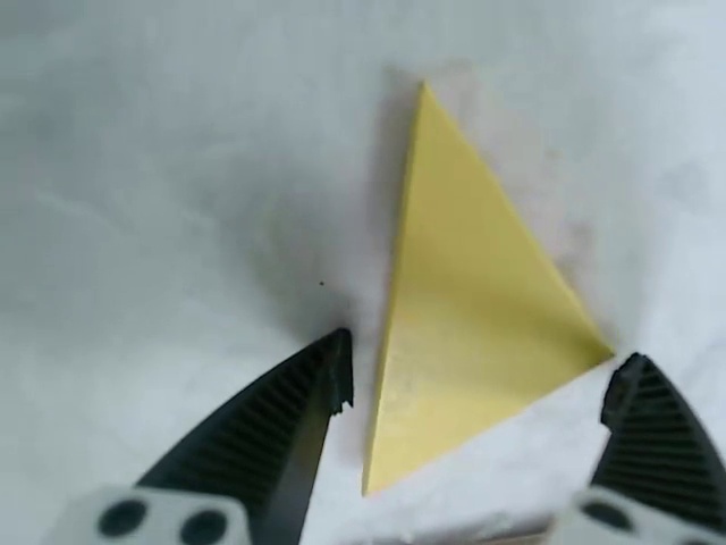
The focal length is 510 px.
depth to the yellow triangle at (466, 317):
0.117m.
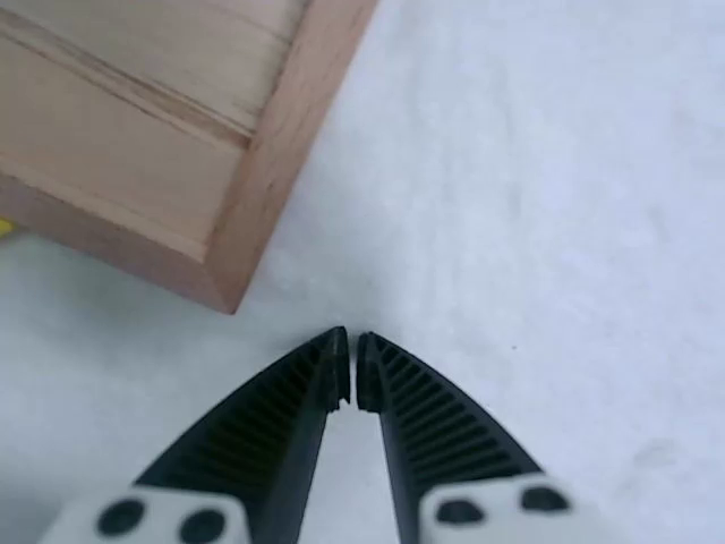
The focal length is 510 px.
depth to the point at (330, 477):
0.143m.
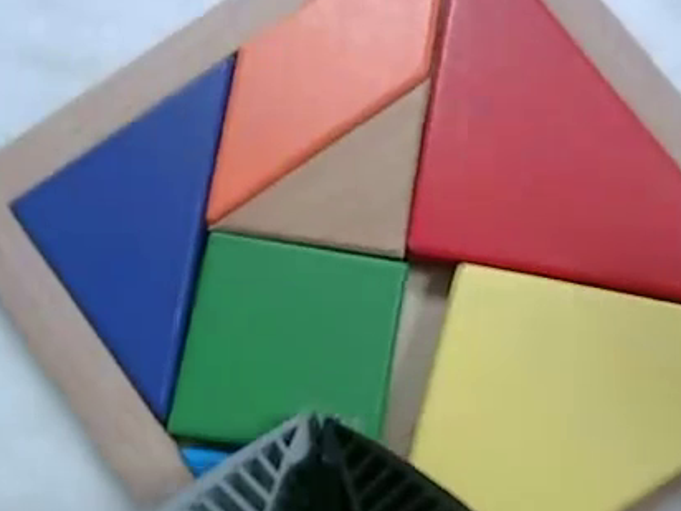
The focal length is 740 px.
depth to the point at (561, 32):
0.145m.
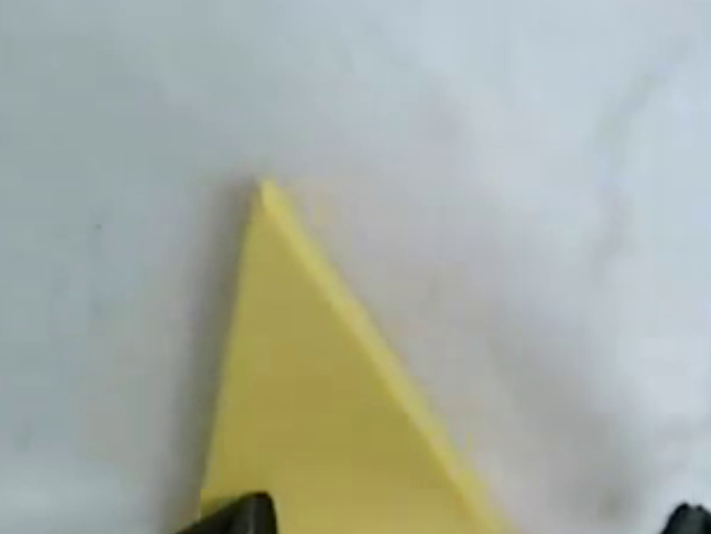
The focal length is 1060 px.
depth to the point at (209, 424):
0.126m.
